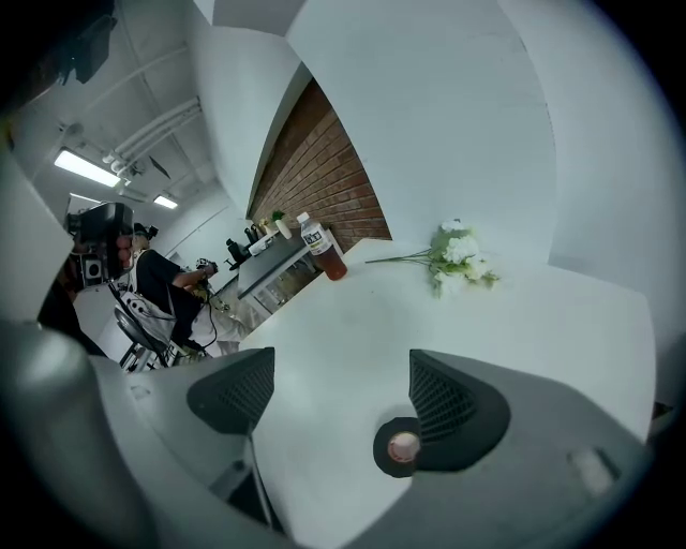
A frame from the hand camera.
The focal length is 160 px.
Q: Is the gap between the camera and the surface at (x=423, y=188) smaller than 14 centimeters?
A: no
Q: What distance separates the desk at (x=354, y=311) from the surface at (x=367, y=314)?
A: 3.4 centimeters
Q: Give me the depth of the desk at (x=354, y=311).
A: 34.3 centimeters
Q: Estimate the distance from the camera to the surface at (x=324, y=406).
A: 21.7 centimeters
